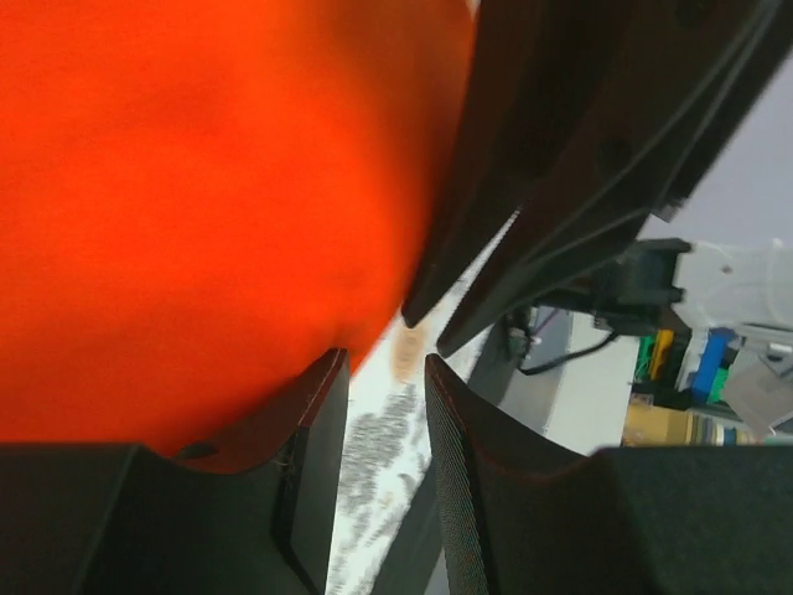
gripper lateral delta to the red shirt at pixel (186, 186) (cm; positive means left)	4.2
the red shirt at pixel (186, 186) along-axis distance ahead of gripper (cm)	0.5
